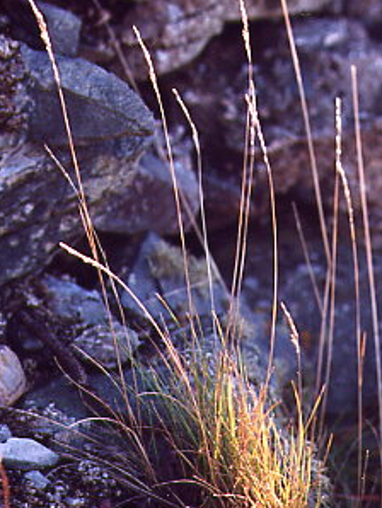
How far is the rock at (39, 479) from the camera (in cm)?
226.2
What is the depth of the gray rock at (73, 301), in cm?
278.3
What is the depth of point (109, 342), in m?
2.680
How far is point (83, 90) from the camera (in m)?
2.727
